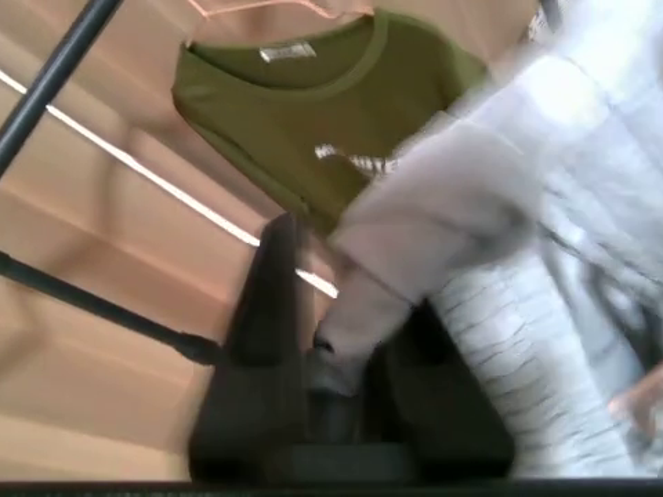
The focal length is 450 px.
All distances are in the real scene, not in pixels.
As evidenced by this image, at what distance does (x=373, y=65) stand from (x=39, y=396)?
0.630m

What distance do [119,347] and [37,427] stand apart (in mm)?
161

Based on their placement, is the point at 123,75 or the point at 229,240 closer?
the point at 123,75

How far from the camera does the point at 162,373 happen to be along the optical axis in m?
0.780

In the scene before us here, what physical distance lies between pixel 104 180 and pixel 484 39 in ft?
2.417

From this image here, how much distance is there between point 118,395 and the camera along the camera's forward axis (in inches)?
27.75

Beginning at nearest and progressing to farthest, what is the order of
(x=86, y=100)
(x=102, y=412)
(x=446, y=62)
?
(x=446, y=62), (x=86, y=100), (x=102, y=412)

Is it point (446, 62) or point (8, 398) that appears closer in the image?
point (446, 62)

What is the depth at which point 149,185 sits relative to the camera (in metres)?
0.595

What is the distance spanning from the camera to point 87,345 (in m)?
0.671

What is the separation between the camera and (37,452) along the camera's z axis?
0.609 metres

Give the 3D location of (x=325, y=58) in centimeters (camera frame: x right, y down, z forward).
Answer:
(-0.5, -14.0, 33.1)

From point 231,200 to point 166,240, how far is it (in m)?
0.116

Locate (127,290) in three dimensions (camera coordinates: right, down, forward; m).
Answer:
(-0.308, 0.064, 0.648)

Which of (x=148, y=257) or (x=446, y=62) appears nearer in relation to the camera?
(x=446, y=62)

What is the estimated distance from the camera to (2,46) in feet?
1.402

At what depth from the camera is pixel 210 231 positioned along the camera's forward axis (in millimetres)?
686

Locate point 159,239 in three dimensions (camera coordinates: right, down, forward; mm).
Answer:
(-259, -13, 650)

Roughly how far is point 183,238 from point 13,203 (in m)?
0.237

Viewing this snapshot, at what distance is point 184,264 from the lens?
688 mm

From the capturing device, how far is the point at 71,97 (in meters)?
0.479

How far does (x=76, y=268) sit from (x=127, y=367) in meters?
0.229

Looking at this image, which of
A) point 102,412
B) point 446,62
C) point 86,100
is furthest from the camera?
point 102,412
